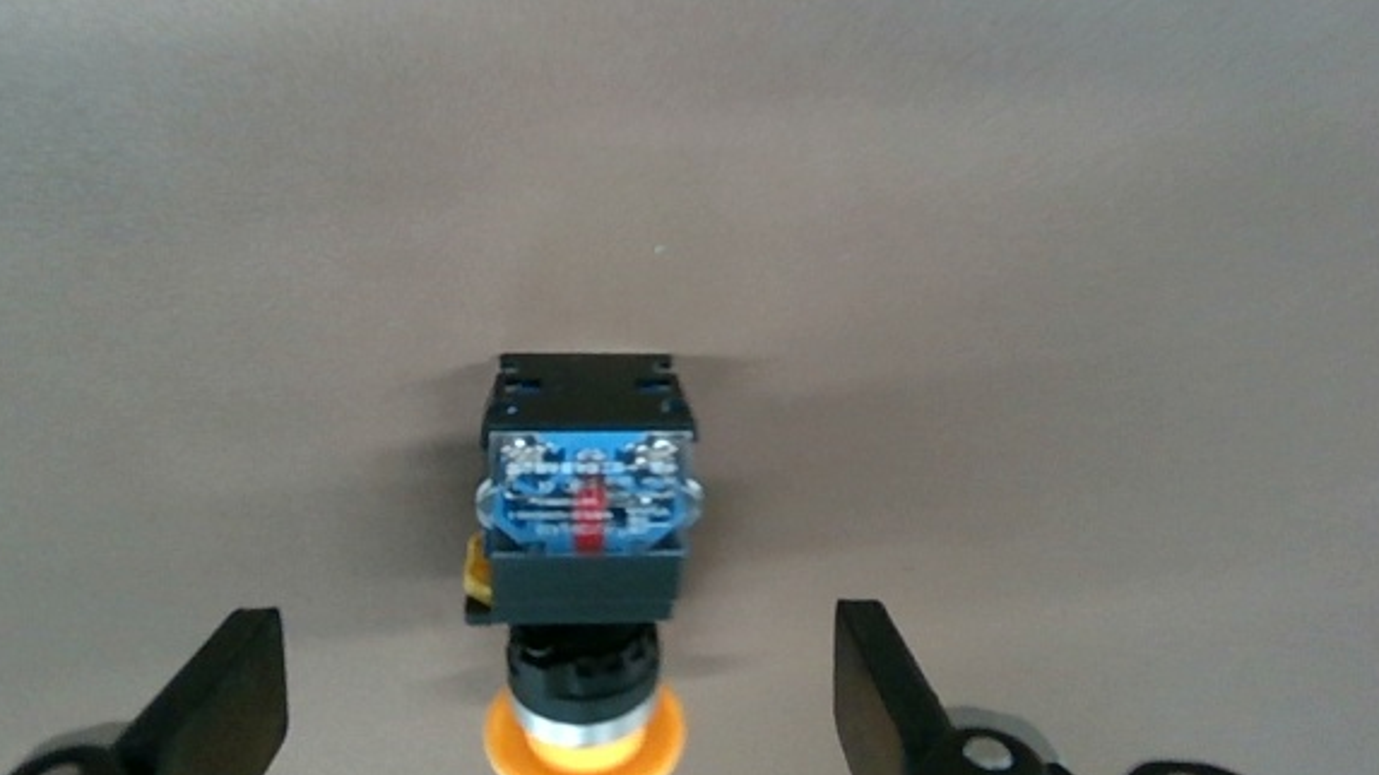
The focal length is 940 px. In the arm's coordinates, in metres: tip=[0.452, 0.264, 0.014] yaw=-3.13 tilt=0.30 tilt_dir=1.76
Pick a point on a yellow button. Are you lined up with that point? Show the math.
Yellow button: pixel (581, 516)
Going straight down, the gripper lands at: (565, 625)
Error right in the picture ≈ 0.003 m
Error up in the picture ≈ 0.028 m
Picture right, in the arm's axes = (cos(yaw), sin(yaw)) = (cos(-3.13), sin(-3.13)) = (-1.000, -0.012)
Picture up, in the arm's axes = (-sin(yaw), cos(yaw)) = (0.012, -1.000)
Move = error right × picture right + error up × picture up = 0.003 × (-1.000, -0.012) + 0.028 × (0.012, -1.000) = (-0.003, -0.028) m
New position = tip + move = (0.452, 0.264) + (-0.003, -0.028) = (0.449, 0.236) m
Length of the move = √((-0.003)² + (-0.028)²) = 0.028 m
Lined up (within 0.02 m)? 0.028 ≥ 0.02, so no
